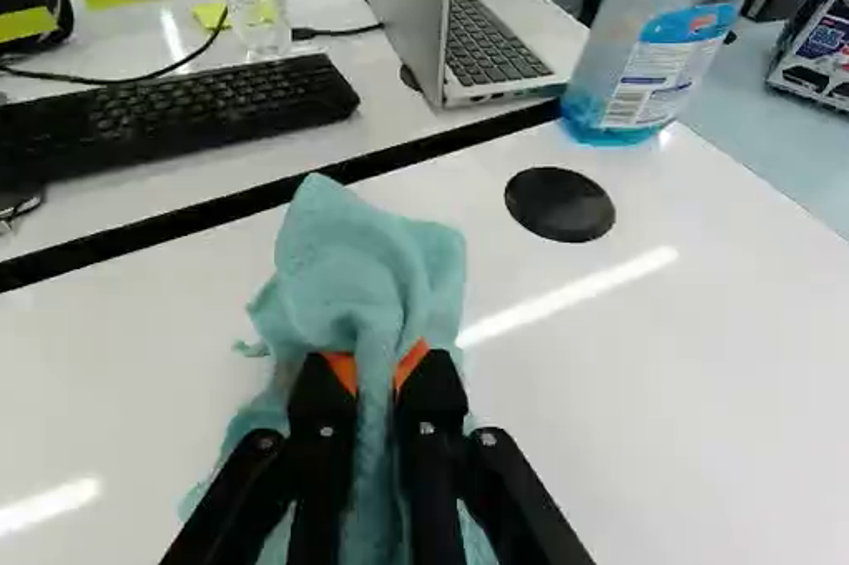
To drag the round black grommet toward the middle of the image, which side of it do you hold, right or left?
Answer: left
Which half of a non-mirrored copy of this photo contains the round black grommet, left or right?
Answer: right
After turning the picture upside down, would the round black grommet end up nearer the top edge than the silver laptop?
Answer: yes
